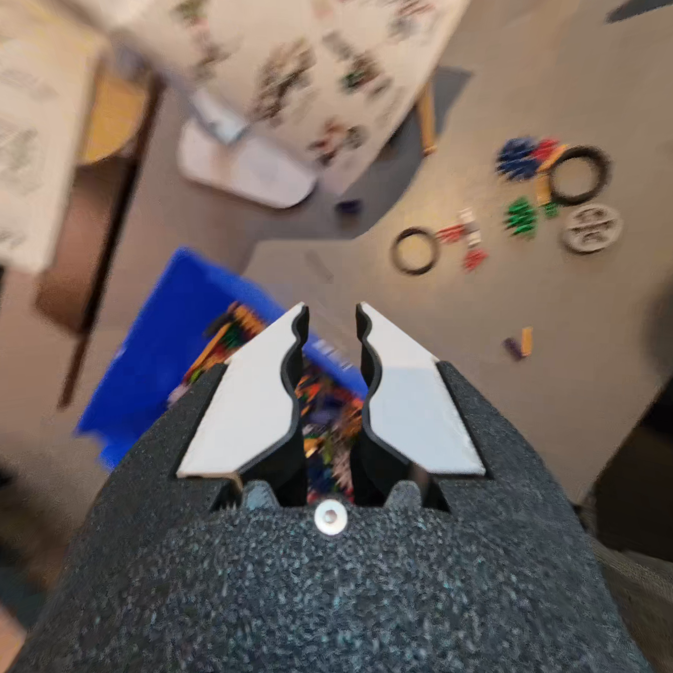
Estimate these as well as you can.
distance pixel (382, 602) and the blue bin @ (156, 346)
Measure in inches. The direct distance between pixel (382, 602) and the blue bin @ (156, 346) works out to 11.6 in.
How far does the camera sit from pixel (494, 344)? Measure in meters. From where the picture was taken, pixel (494, 344) is about 0.266 m away.
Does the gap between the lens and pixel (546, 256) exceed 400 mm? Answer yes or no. no
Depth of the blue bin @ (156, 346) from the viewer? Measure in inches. The distance from the camera to the blue bin @ (156, 346) is 10.7 in.
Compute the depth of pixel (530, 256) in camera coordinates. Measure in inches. Seen from the camera, pixel (530, 256) lies at a depth of 10.0 in.
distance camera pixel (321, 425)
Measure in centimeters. Pixel (321, 425) sits 30.8 cm from the camera.
